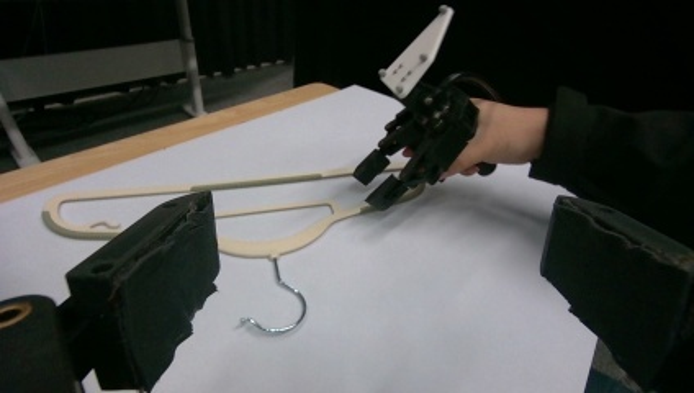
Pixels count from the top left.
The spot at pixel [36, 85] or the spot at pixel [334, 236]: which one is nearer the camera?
The spot at pixel [334, 236], I think.

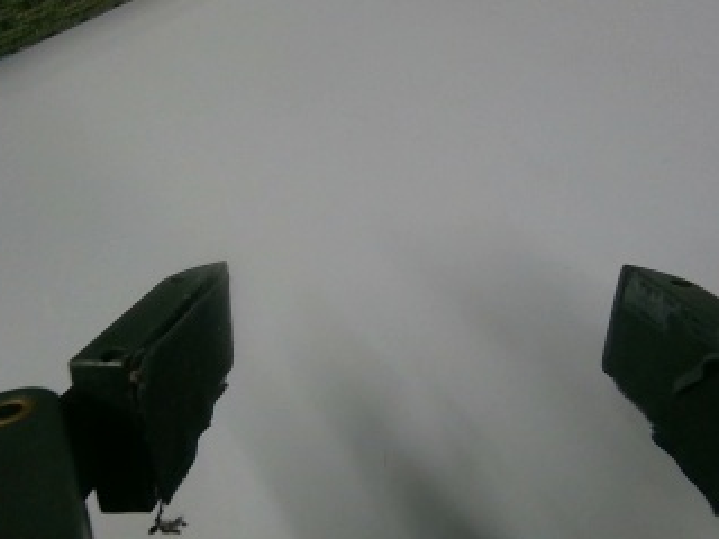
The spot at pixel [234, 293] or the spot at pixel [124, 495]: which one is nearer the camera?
The spot at pixel [124, 495], I think.

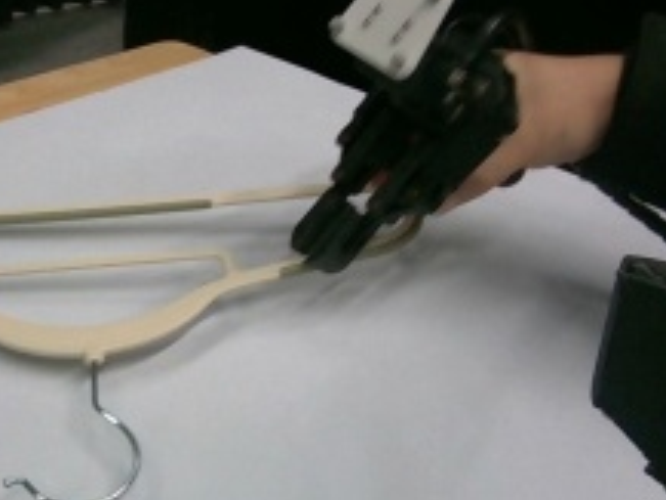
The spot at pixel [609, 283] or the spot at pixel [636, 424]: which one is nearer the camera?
The spot at pixel [636, 424], I think.

